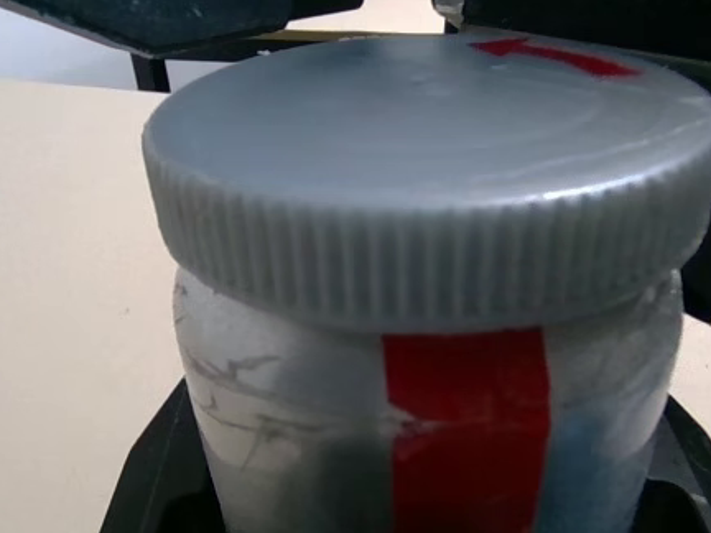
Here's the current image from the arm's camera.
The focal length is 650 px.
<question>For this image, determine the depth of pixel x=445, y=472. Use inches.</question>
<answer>That's 2.4 inches.</answer>
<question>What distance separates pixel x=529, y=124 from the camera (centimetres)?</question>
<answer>About 6.4 centimetres.</answer>
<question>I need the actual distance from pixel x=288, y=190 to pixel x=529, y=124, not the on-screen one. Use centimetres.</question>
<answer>About 2.5 centimetres, straight-line.</answer>
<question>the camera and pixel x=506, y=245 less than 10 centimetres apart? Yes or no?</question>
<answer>Yes</answer>
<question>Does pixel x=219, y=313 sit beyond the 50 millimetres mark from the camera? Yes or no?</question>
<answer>Yes</answer>
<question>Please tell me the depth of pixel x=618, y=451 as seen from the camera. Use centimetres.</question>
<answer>Pixel x=618, y=451 sits about 6.5 centimetres away.</answer>
